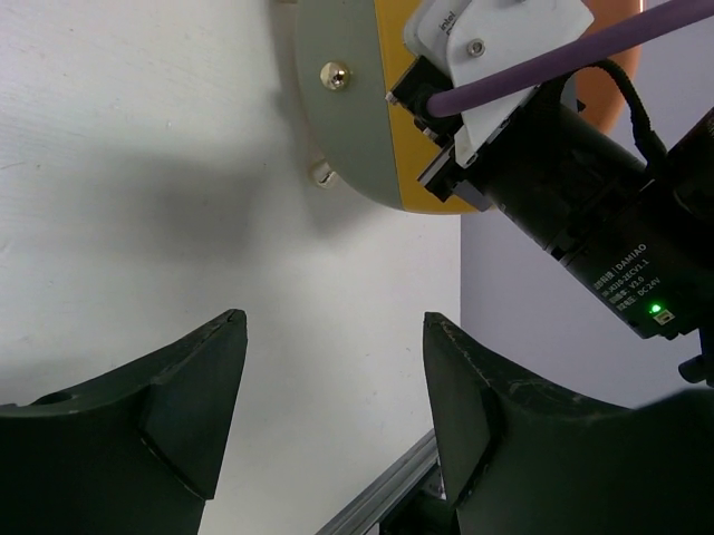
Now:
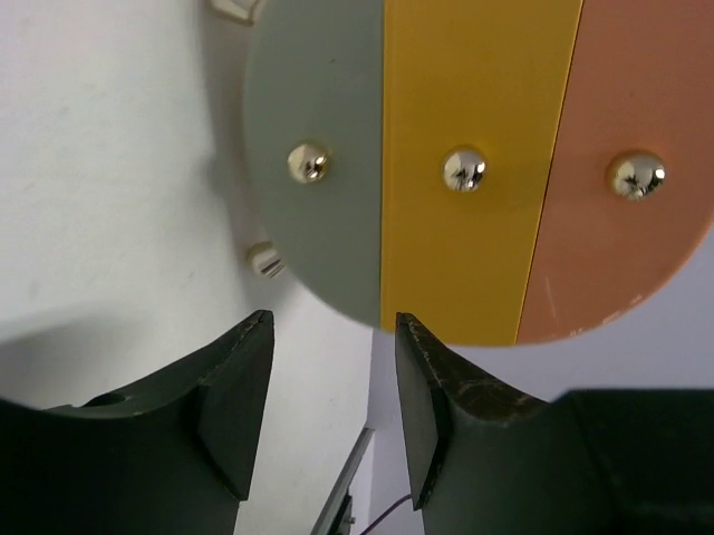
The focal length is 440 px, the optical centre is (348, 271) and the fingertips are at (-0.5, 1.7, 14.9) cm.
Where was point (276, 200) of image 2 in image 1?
[318, 110]
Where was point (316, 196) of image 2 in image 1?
[342, 101]
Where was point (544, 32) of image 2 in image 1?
out of view
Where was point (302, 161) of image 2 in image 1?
[329, 73]
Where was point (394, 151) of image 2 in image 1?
[384, 54]
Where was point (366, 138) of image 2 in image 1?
[367, 50]
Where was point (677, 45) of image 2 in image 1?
out of view
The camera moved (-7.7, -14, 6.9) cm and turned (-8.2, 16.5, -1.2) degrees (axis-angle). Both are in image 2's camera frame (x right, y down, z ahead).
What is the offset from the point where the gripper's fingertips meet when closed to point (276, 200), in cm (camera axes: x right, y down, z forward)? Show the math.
Match in image 1: (318, 110)
Lens distortion: small
Without the rotation = (318, 110) rotated by (8.2, -16.5, 1.2) degrees = (182, 18)
Parallax in y = 18 − 200 = -182 px
Pixels from centre = 18 − 271 = -253 px
Depth = (focal length × move down − pixels from centre × move ahead) / parallax = (440 × (-14) − (-253) × 6.9) / (-182) = (-6160 − (-1745.7)) / (-182) = -4414.3 / (-182) = 24.3 cm
Right of the camera = (x − centre x) × depth / focal length = (276 − 348) × 24.3 / 440 = -4.0 cm
Down from the camera = (y − centre y) × depth / focal length = (200 − 271) × 24.3 / 440 = -3.9 cm
From the fingertips = (right, down, depth) − fingertips = (-4.0, -3.9, 24.3) − (-0.5, 1.7, 14.9) = (-3.5, -5.6, 9.4) cm
Would closing now pinch that exact spot? no
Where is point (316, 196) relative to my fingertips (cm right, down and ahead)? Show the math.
Match in image 1: (342, 101)
Lens distortion: small
Without the rotation = (342, 101) rotated by (8.2, -16.5, 1.2) degrees = (210, 11)
Parallax in y = 11 − 196 = -185 px
Pixels from centre = 11 − 271 = -260 px
Depth = (focal length × move down − pixels from centre × move ahead) / parallax = (440 × (-14) − (-260) × 6.9) / (-185) = (-6160 − (-1794)) / (-185) = -4366 / (-185) = 23.6 cm
Right of the camera = (x − centre x) × depth / focal length = (316 − 348) × 23.6 / 440 = -1.7 cm
Down from the camera = (y − centre y) × depth / focal length = (196 − 271) × 23.6 / 440 = -4.0 cm
From the fingertips = (right, down, depth) − fingertips = (-1.7, -4.0, 23.6) − (-0.5, 1.7, 14.9) = (-1.2, -5.7, 8.7) cm
Would closing now pinch that exact spot? no
